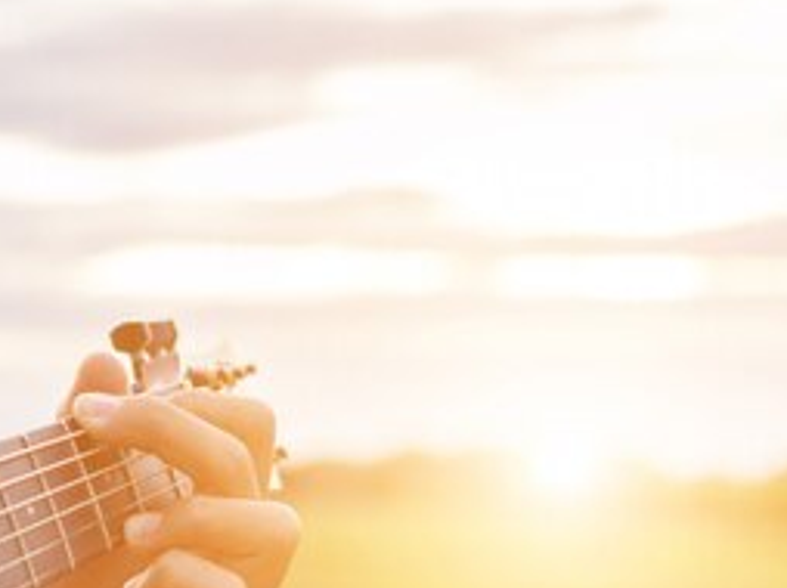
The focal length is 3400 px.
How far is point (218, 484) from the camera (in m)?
1.417
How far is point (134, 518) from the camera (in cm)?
143.3
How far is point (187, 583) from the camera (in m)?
1.402
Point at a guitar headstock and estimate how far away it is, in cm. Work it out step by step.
Position in the image: (171, 376)
Edges: (116, 326), (286, 450)
Size in pixels = √((286 − 116)² + (450 − 326)²) = 210 px
Actual size ≈ 9.3 cm
Depth = focal length × actual size ÷ size in pixels = 3400 × 9.3 ÷ 210 = 150.6 cm
